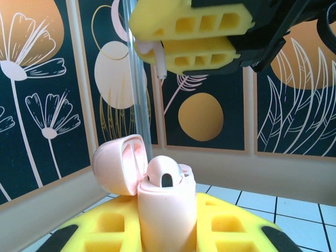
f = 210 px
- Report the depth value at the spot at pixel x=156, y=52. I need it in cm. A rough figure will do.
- approximately 12 cm
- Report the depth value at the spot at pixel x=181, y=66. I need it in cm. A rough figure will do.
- approximately 14 cm
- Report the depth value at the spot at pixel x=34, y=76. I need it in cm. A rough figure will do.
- approximately 52 cm
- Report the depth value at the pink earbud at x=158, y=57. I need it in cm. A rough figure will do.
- approximately 12 cm
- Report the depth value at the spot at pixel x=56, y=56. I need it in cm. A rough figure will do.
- approximately 57 cm
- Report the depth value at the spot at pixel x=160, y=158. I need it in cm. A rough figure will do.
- approximately 7 cm
